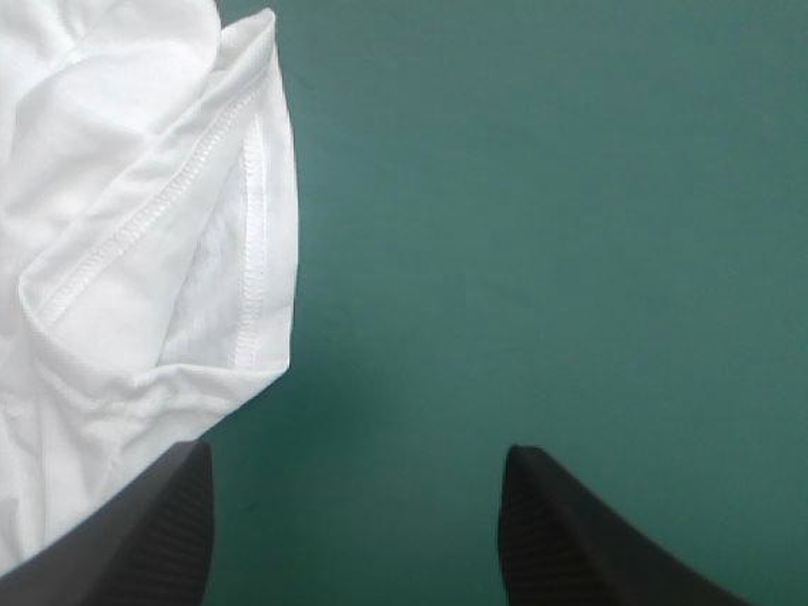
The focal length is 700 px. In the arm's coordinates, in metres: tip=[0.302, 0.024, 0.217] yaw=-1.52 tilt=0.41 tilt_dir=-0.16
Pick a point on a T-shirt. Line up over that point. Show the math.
T-shirt: pixel (97, 210)
Where the gripper would land: (317, 410)
Offset right in the image: about -0.078 m
Offset up in the image: about 0.069 m
Image right, in the arm's axes = (cos(yaw), sin(yaw)) = (cos(-1.52), sin(-1.52)) = (0.051, -0.999)
Image up, in the arm's axes = (-sin(yaw), cos(yaw)) = (0.999, 0.051)
Move = offset right * image right + offset up * image up = -0.078 * (0.051, -0.999) + 0.069 * (0.999, 0.051) = (0.065, 0.081) m
New position = tip + move = (0.302, 0.024) + (0.065, 0.081) = (0.367, 0.105) m
Distance to move = sqrt(0.065^2 + 0.081^2) = 0.104 m
Already lined up (within 0.02 m)? 0.104 >= 0.02, so no
